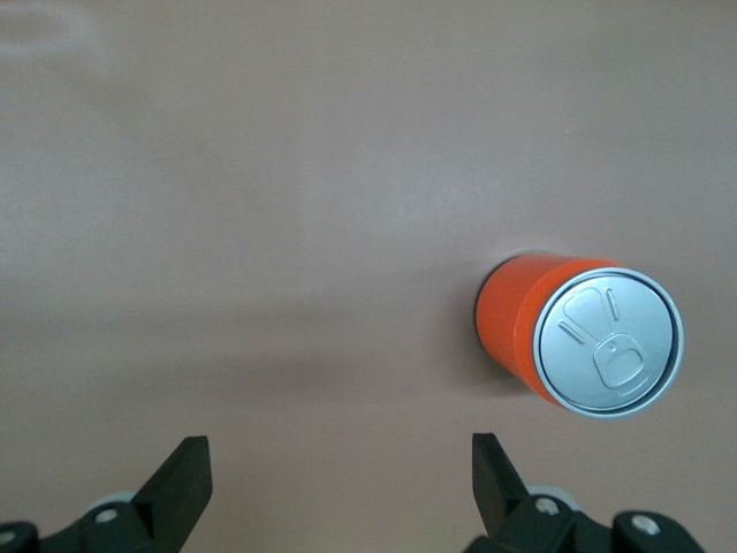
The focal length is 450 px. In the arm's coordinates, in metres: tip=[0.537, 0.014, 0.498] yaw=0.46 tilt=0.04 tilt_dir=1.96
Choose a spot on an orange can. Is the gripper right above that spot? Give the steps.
Orange can: at (584, 328)
Spot straight below the gripper: (360, 294)
Gap right in the picture ~ 0.240 m
Gap up in the picture ~ -0.018 m
Picture right, in the arm's axes = (cos(yaw), sin(yaw)) = (cos(0.46), sin(0.46)) = (0.896, 0.444)
Picture up, in the arm's axes = (-sin(yaw), cos(yaw)) = (-0.444, 0.896)
Move = gap right * picture right + gap up * picture up = 0.240 * (0.896, 0.444) + (-0.018) * (-0.444, 0.896) = (0.223, 0.090) m
New position = tip + move = (0.537, 0.014) + (0.223, 0.090) = (0.760, 0.104) m
Length of the move = sqrt(0.223**2 + 0.090**2) = 0.240 m
Lined up (within 0.02 m)? 0.240 >= 0.02, so no
